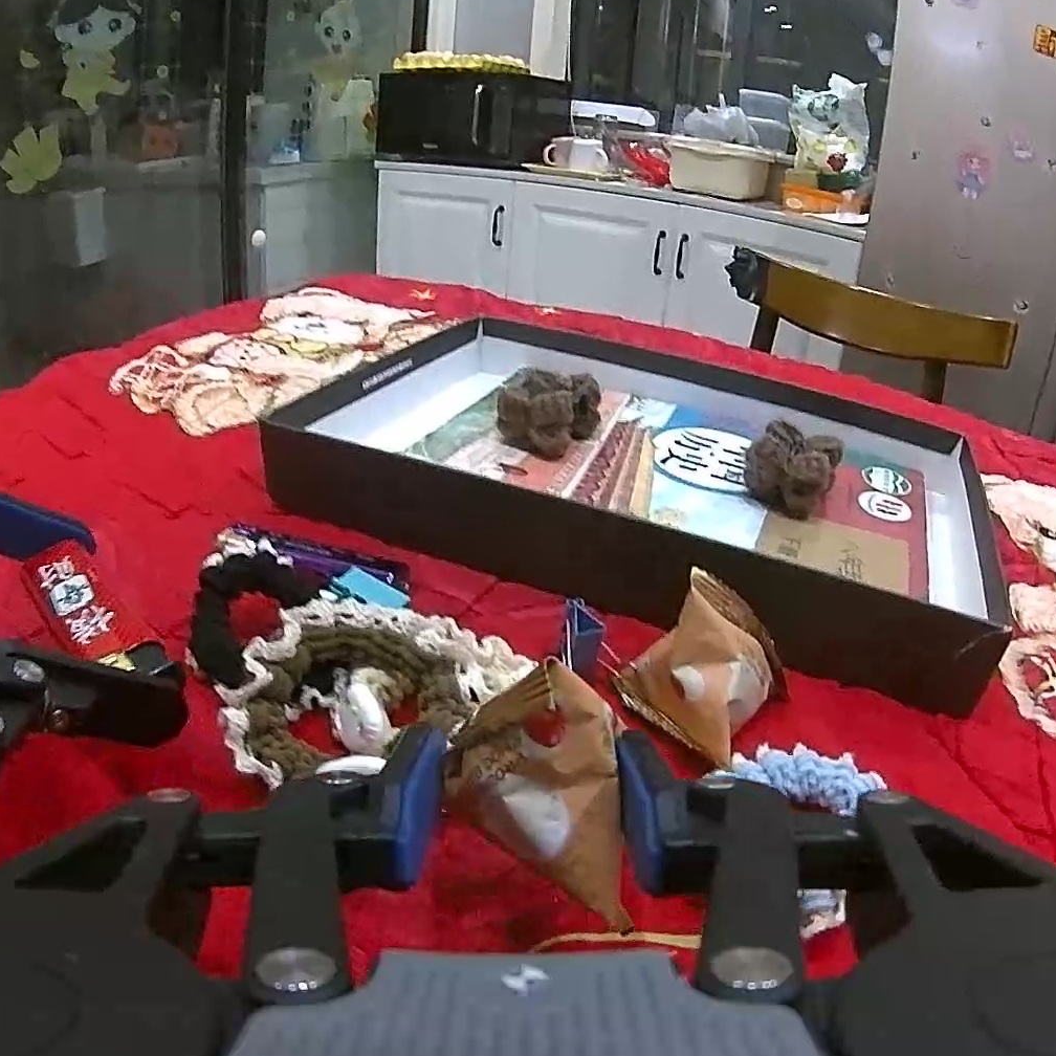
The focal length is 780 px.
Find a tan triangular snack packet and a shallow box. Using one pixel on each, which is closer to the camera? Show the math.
Tan triangular snack packet: at (531, 767), depth ≈ 13.7 cm
Shallow box: at (630, 521), depth ≈ 27.9 cm
Compare the depths: 13.7 < 27.9
Answer: tan triangular snack packet
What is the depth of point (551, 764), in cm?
13.6
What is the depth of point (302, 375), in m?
0.51
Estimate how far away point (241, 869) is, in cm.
8.5
